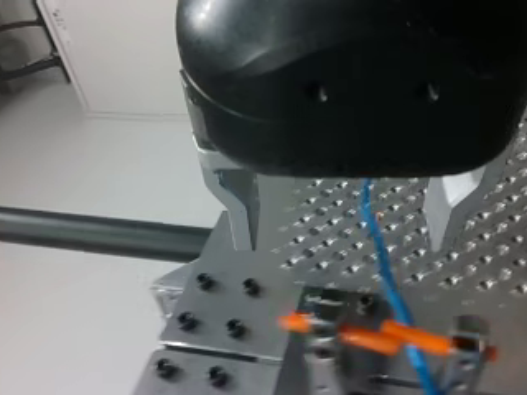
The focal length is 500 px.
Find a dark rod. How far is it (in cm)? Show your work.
Position in the image: (135, 239)
Edge pixels: (78, 249), (81, 217)
Span in pixels = √((81 − 78)² + (249 − 217)²) = 32 px
Physical span ≈ 2.6 cm
Depth = focal length × physical span ÷ span in pixels = 500 × 2.6 ÷ 32 = 40.6 cm
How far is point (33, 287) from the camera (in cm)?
125.3
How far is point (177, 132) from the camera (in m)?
1.674
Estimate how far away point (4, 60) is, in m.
1.869
